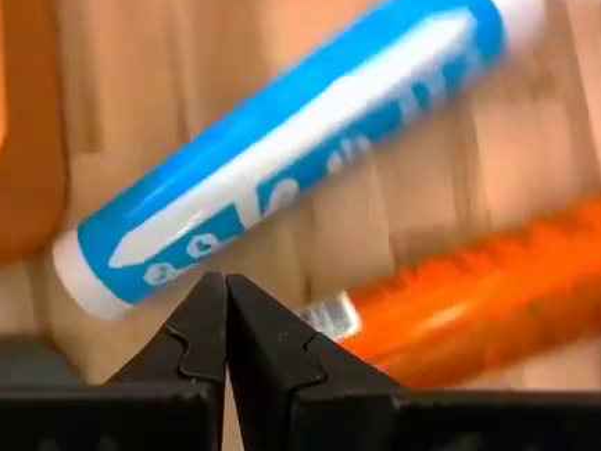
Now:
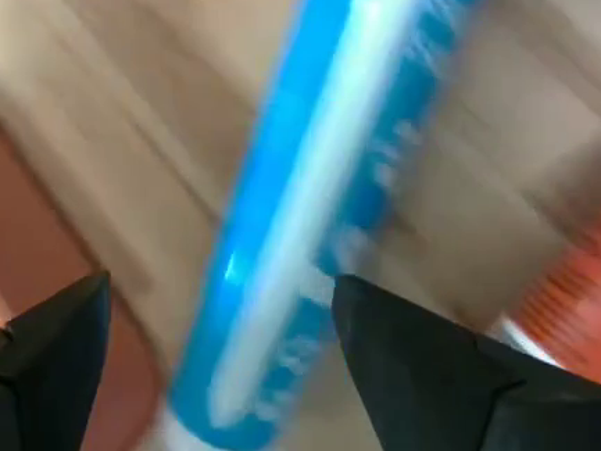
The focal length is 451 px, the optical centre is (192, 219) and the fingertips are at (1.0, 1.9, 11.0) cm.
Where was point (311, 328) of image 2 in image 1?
[221, 231]
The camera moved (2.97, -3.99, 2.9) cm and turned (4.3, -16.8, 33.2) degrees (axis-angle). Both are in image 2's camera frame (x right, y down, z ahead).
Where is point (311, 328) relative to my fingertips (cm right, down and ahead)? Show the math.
Same point in image 1: (221, 231)
Lens distortion: small
With the camera's turn undone = (221, 231) rotated by (-4.3, 16.8, -33.2) degrees = (365, 207)
Disparity in y = 207 - 328 = -121 px
Pixels from centre = 207 - 219 = -12 px
Depth = (focal length * move down - pixels from centre * move ahead) / disparity = (451 * (-3.99) - (-12) * 2.9) / (-121) = (-1799.49 - (-34.8)) / (-121) = -1764.69 / (-121) = 14.6 cm
Right of the camera = (x - centre x) * depth / focal length = (311 - 192) * 14.6 / 451 = 3.9 cm
Down from the camera = (y - centre y) * depth / focal length = (328 - 219) * 14.6 / 451 = 3.5 cm
Offset = (right, down, depth) - fingertips = (3.9, 3.5, 14.6) - (1.0, 1.9, 11.0) = (2.9, 1.6, 3.6) cm
If I closed now, would that point be between the fingertips? no
